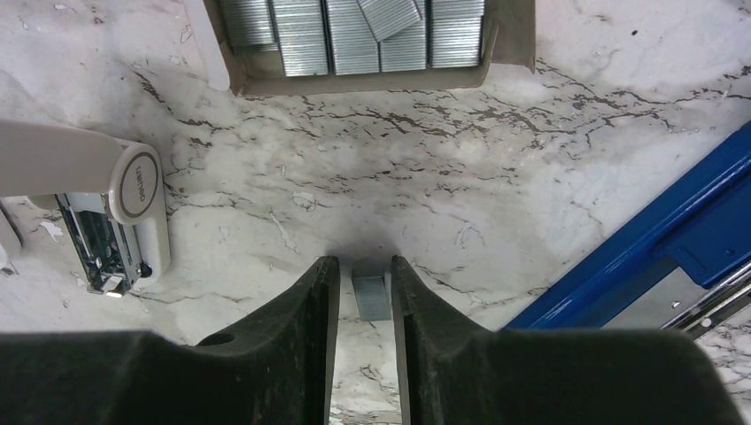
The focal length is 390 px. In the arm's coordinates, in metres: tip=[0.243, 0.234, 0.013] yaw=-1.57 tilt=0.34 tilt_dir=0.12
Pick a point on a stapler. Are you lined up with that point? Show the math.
Stapler: at (84, 173)
Spot straight below the gripper: (364, 261)
Offset right in the picture: about -0.067 m
Offset up in the picture: about 0.053 m
Picture right, in the arm's axes = (cos(yaw), sin(yaw)) = (cos(-1.57), sin(-1.57)) = (0.001, -1.000)
Picture up, in the arm's axes = (-sin(yaw), cos(yaw)) = (1.000, 0.001)
Move = offset right * picture right + offset up * picture up = -0.067 * (0.001, -1.000) + 0.053 * (1.000, 0.001) = (0.053, 0.067) m
New position = tip + move = (0.243, 0.234) + (0.053, 0.067) = (0.296, 0.301) m
Length of the move = sqrt(0.053^2 + 0.067^2) = 0.085 m
Lined up (within 0.02 m)? 0.085 >= 0.02, so no
